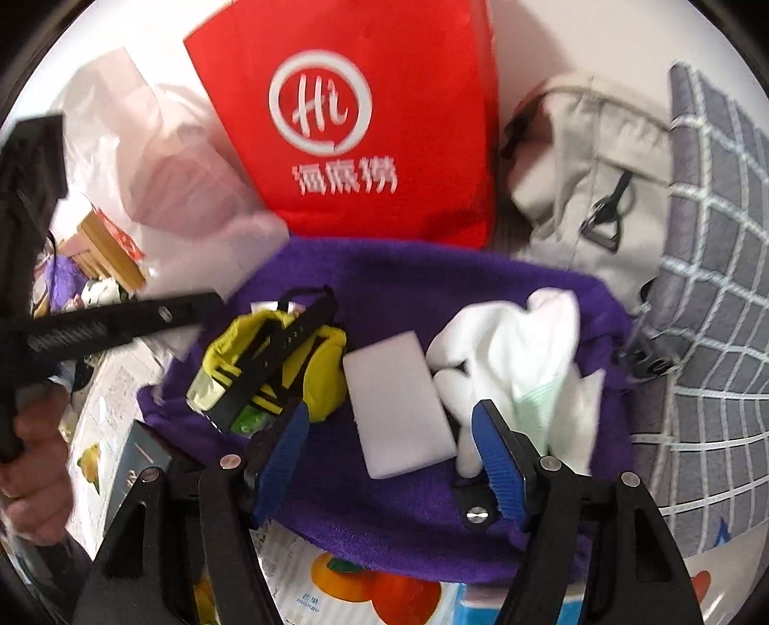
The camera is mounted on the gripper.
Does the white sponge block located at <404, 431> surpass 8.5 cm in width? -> Nope.
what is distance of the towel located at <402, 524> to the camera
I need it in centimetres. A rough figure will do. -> 15
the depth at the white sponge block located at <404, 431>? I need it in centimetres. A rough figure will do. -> 16
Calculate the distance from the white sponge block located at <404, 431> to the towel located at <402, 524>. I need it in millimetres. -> 60
